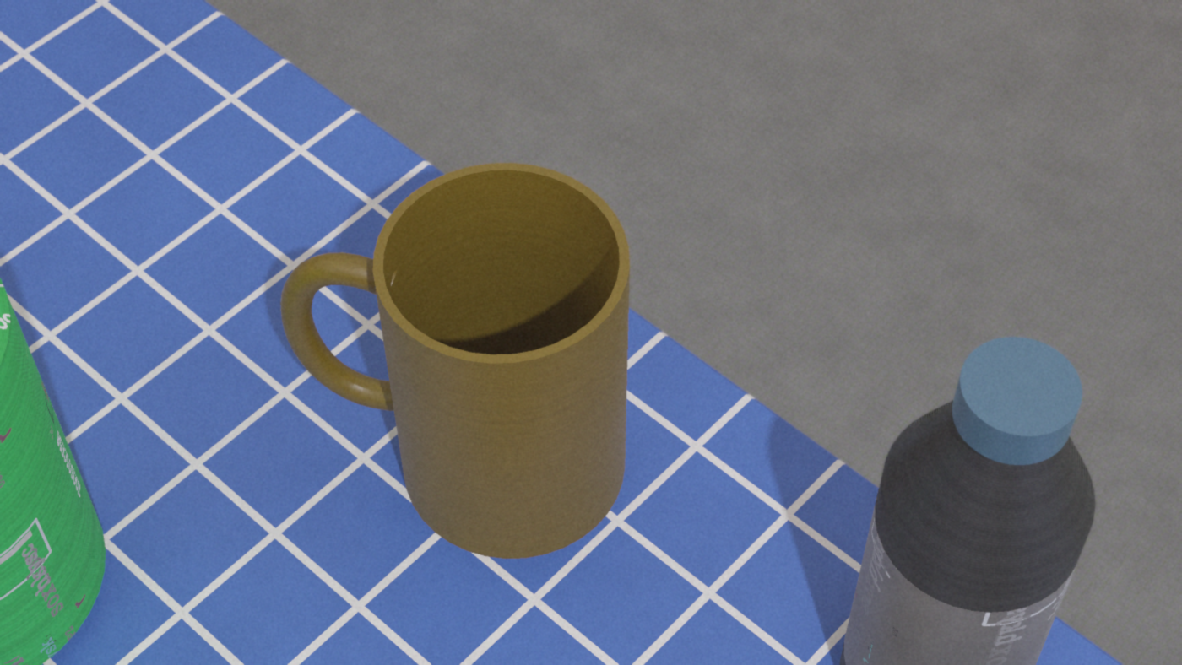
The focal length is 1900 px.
- Which is the more distant of the mug located at (x=492, y=291) and the bottle located at (x=977, y=519)?
- the mug
- Along the viewing direction, how far away is point (x=441, y=386)?
- approximately 55.3cm
- So how far away from us is point (x=940, y=397) in this picture?
- approximately 179.2cm
- From the camera's point of view, is point (x=842, y=615) more than 30cm away? True or false?
- true
- camera distance: point (x=918, y=440) less than point (x=282, y=299)? True or false?
- true
- Now find how far the mug located at (x=492, y=291) is from the bottle located at (x=977, y=519).
- approximately 20.2cm
- What depth does the camera see point (x=882, y=381) at?
- approximately 180.2cm
